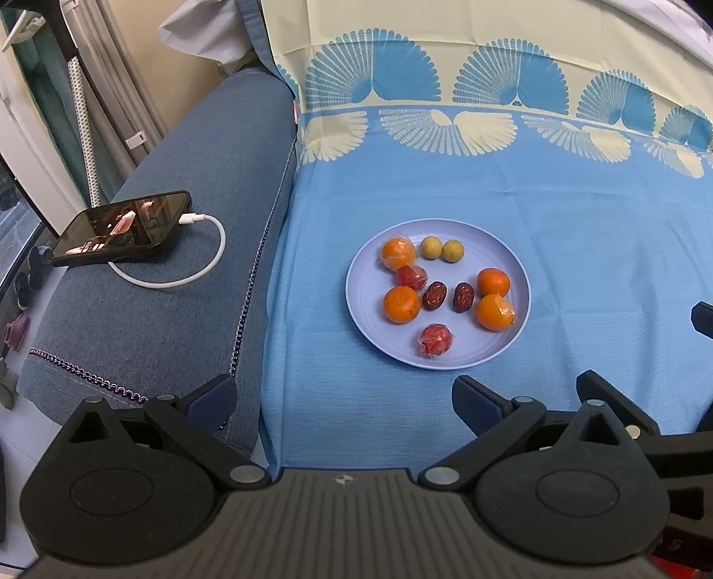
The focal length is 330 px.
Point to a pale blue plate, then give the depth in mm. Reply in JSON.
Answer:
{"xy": [517, 276], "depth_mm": 333}

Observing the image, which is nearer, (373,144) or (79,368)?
(79,368)

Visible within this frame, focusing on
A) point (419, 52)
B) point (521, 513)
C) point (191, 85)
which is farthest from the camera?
point (191, 85)

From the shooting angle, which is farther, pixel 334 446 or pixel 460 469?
pixel 334 446

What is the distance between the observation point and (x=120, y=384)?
0.19 m

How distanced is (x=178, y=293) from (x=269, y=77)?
0.52m

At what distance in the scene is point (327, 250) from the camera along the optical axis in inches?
16.56

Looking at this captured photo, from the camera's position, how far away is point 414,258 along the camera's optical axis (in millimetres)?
366

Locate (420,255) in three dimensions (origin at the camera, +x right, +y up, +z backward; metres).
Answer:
(0.088, 0.049, -0.388)

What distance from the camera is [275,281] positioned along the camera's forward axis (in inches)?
15.58

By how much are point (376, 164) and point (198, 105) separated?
334mm

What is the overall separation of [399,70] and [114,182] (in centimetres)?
71.7

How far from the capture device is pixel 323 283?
0.39m

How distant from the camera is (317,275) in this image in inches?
15.56

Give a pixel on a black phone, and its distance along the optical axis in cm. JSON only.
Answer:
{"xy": [120, 228], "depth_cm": 24.4}

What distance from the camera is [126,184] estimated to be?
32.2cm

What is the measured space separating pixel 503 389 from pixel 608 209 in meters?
0.36

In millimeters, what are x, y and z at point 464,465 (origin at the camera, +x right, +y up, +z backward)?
(25, -37, -62)

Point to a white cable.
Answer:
(210, 267)

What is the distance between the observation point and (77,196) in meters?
0.67
